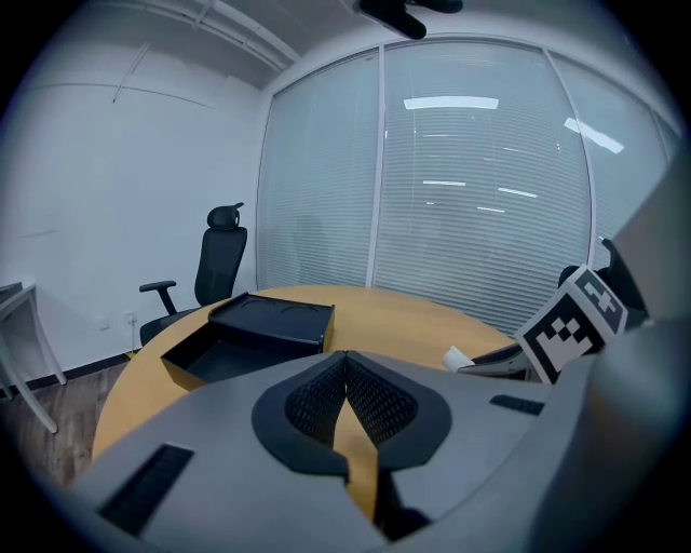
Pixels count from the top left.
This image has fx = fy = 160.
For this image, determine the depth of pixel x=313, y=217. Tell me briefly. 1001 millimetres.
I want to know how far pixel x=271, y=175 is from the camera. Tell me briefly. I'd estimate 1152 millimetres.
Work out how far pixel x=259, y=314 is from the camera's viewpoint. Tell me briefly. The camera is 317 millimetres from pixel x=259, y=314.
